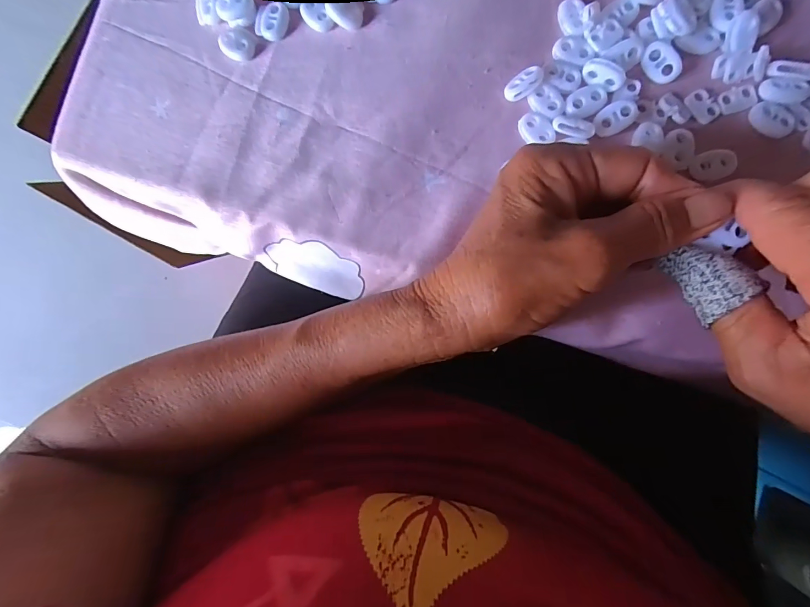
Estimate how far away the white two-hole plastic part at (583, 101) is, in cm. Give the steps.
Edges: (565, 110), (607, 93)
Actual span: about 2.5 cm
Span in the image = sqrt((607 - 565)^2 + (110 - 93)^2) = 45 px
Focal length: about 410 px
Depth = focal length * actual span / span in the image = 410 * 2.5 / 45 = 22.8 cm
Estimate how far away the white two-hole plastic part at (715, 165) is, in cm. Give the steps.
Edges: (689, 174), (737, 156)
Actual span: about 2.7 cm
Span in the image = sqrt((737 - 689)^2 + (174 - 156)^2) = 51 px
Depth = focal length * actual span / span in the image = 410 * 2.7 / 51 = 21.7 cm
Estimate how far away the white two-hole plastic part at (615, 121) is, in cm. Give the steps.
Edges: (595, 131), (636, 103)
Actual span: about 2.7 cm
Span in the image = sqrt((636 - 595)^2 + (131 - 103)^2) = 50 px
Depth = focal length * actual span / span in the image = 410 * 2.7 / 50 = 22.1 cm
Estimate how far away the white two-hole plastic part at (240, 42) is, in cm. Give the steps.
Edges: (217, 41), (257, 41)
Actual span: about 2.4 cm
Span in the image = 257 - 217 = 40 px
Depth = focal length * actual span / span in the image = 410 * 2.4 / 40 = 24.6 cm
